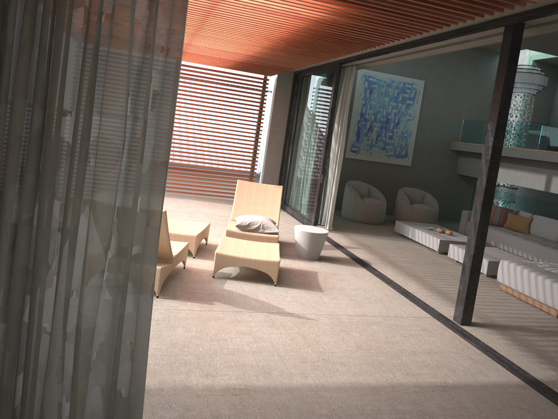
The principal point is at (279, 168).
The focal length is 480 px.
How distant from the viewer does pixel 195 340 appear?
364 cm

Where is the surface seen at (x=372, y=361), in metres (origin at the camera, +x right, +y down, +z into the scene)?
(0.72, 1.48, 3.70)

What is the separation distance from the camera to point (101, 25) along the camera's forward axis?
1868 millimetres

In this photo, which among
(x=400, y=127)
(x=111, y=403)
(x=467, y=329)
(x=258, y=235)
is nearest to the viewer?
(x=111, y=403)

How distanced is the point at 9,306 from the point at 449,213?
11567 mm

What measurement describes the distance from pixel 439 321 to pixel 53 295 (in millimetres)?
3919

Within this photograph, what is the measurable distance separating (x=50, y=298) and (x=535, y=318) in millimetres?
5105

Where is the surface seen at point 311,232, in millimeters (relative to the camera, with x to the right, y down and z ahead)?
(425, 834, 6314)

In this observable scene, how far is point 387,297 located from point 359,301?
439mm

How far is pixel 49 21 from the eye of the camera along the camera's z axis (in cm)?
172

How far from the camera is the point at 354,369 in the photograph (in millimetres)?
3532

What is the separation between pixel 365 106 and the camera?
1109cm

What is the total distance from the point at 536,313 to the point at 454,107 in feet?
23.5

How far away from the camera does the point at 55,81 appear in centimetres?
171

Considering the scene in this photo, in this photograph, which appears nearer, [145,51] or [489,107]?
[145,51]

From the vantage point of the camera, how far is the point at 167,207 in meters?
8.71

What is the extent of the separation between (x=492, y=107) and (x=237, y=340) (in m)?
3.19

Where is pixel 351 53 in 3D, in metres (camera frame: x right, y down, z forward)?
(0.95, -1.52, 6.32)

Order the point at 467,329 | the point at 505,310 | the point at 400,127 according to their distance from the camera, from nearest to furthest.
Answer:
the point at 467,329 → the point at 505,310 → the point at 400,127

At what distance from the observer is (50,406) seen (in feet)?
6.10

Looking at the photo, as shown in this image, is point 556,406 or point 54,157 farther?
point 556,406

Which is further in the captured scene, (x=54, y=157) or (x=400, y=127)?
(x=400, y=127)

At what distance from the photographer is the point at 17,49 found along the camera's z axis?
5.74 feet
